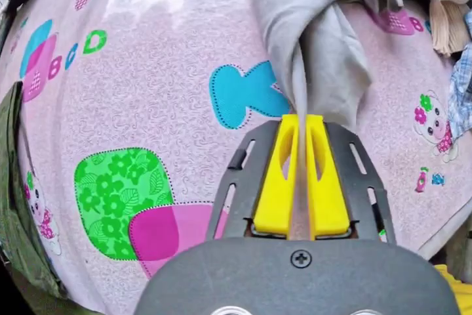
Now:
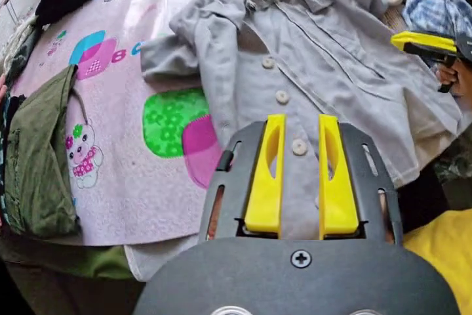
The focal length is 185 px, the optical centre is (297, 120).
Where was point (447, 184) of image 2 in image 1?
hidden
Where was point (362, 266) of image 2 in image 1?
on the gripper
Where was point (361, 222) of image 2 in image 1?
on the gripper
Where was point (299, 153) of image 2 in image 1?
hidden
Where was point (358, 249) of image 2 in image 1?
on the gripper
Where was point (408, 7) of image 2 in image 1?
out of view
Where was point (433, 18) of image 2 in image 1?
out of view
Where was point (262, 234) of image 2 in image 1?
on the gripper
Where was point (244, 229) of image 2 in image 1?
on the gripper
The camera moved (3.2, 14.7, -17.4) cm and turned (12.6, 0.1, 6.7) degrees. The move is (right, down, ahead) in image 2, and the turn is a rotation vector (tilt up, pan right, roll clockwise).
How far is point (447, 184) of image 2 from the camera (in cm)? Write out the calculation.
In image 1: hidden, so can't triangulate
Depth by eye ≈ 129.5 cm
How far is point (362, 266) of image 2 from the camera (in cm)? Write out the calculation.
In image 1: it moves with the camera, so can't triangulate
Depth by eye ≈ 4.4 cm
